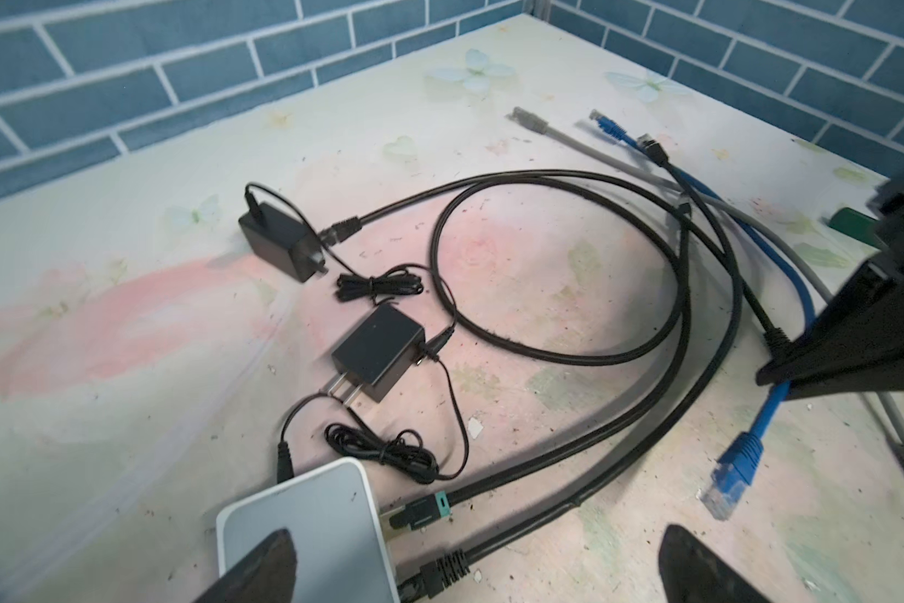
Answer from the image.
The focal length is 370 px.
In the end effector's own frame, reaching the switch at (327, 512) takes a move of 3 inches to the left, 3 inches down and 3 inches forward.
